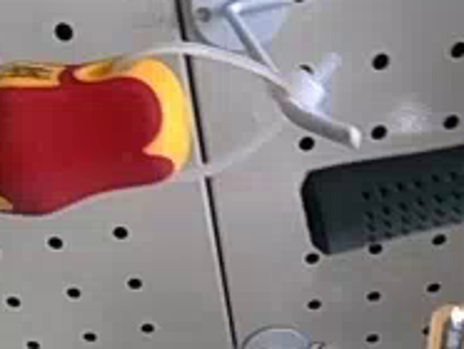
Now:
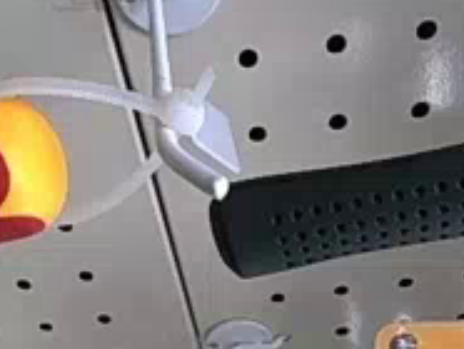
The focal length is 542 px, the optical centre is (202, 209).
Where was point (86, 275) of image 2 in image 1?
[134, 282]
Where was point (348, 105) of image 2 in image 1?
[388, 117]
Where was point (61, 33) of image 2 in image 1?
[138, 48]
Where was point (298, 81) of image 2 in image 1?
[346, 94]
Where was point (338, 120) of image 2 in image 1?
[379, 131]
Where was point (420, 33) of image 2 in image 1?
[453, 53]
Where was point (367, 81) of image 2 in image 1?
[407, 95]
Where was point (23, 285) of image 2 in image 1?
[73, 293]
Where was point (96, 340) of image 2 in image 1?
out of view
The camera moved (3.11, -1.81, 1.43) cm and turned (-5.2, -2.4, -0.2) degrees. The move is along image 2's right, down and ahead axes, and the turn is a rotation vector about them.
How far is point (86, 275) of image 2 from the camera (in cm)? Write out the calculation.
Same point in image 1: (134, 282)
Lens distortion: small
Without the rotation = (134, 282) rotated by (5.2, 2.4, 0.2) degrees = (157, 232)
Disparity in x = 157 - 86 = 71 px
Pixels from centre = 157 - 202 = -45 px
Depth = (focal length * move right - pixels from centre * move ahead) / disparity = (542 * 3.11 - (-45) * 1.43) / 71 = (1685.62 - (-64.35)) / 71 = 1749.97 / 71 = 24.6 cm
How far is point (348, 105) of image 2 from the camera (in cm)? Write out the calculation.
Same point in image 1: (388, 117)
Lens distortion: small
Without the rotation = (388, 117) rotated by (5.2, 2.4, 0.2) degrees = (418, 64)
Disparity in x = 418 - 348 = 70 px
Pixels from centre = 418 - 202 = 216 px
Depth = (focal length * move right - pixels from centre * move ahead) / disparity = (542 * 3.11 - 216 * 1.43) / 70 = (1685.62 - 308.88) / 70 = 1376.74 / 70 = 19.7 cm
